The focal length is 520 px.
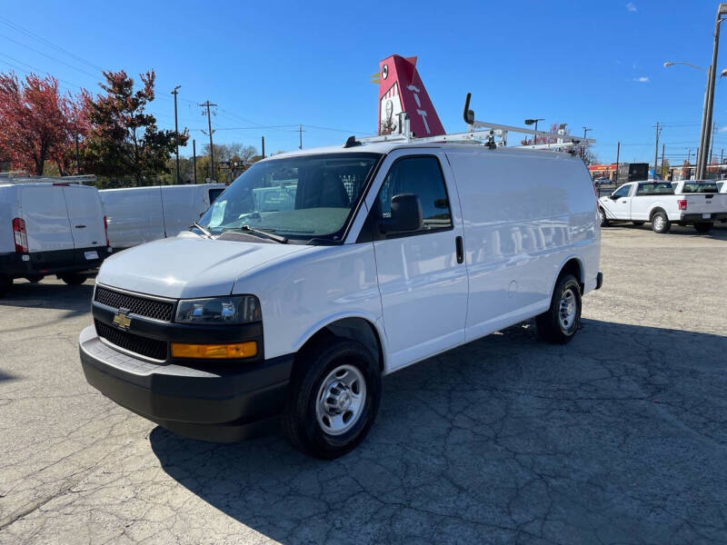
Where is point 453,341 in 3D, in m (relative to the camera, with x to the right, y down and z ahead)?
(0.75, 0.58, 4.30)

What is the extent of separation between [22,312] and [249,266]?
23.0ft

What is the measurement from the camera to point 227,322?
2.85 meters

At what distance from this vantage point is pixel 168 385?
2.88 metres

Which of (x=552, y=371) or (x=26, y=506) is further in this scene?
(x=552, y=371)

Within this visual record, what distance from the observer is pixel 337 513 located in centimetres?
289

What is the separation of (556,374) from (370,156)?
111 inches

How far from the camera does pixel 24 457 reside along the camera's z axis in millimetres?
3568

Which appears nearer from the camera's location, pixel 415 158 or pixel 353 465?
pixel 353 465

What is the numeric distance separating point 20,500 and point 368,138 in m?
3.83

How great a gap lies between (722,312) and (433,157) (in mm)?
5676

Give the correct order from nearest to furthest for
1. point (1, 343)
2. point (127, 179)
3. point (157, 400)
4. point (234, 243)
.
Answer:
point (157, 400) < point (234, 243) < point (1, 343) < point (127, 179)

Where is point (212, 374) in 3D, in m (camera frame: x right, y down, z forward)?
(-0.83, 0.56, 2.83)

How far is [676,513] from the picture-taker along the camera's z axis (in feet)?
9.33

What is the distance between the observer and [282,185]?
415 centimetres

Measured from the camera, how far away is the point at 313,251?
10.5ft

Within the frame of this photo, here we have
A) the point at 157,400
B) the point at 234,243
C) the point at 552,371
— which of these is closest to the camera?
the point at 157,400

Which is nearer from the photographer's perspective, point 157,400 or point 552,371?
point 157,400

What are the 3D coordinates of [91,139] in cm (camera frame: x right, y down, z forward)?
(-1429, -699, 2705)

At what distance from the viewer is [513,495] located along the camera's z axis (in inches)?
119

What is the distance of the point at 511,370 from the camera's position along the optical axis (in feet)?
16.7

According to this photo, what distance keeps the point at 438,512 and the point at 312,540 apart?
0.72 metres

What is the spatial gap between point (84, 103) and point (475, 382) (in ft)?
119
